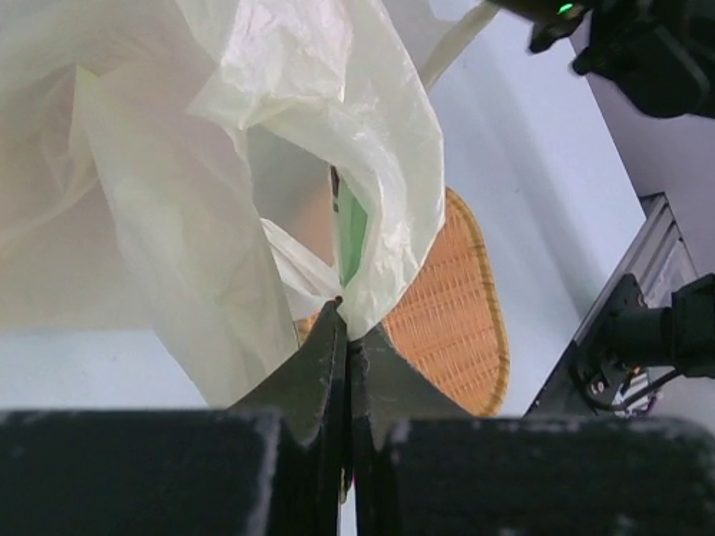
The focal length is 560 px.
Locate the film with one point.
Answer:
(221,86)

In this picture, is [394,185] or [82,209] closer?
[394,185]

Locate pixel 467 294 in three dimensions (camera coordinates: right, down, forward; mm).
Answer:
(90, 21, 460)

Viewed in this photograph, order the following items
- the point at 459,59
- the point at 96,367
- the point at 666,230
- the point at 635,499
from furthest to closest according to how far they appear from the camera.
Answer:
1. the point at 666,230
2. the point at 459,59
3. the point at 96,367
4. the point at 635,499

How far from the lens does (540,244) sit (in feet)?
1.893

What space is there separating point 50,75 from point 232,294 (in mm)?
172

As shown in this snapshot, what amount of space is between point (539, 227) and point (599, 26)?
0.341 m

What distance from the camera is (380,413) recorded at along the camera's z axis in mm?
79

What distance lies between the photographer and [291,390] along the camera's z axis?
8.9 centimetres

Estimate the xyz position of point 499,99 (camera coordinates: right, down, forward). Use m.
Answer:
(0.147, -0.174, 0.573)

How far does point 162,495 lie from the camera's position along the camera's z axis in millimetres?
32

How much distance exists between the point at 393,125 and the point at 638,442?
0.103 meters

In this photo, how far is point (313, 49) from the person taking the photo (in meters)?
0.122

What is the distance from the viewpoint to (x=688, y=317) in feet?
1.818

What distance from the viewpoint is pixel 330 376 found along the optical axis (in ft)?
0.313

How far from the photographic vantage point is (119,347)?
28.8cm

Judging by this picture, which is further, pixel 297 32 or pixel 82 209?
pixel 82 209

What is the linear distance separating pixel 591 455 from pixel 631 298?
70.5cm
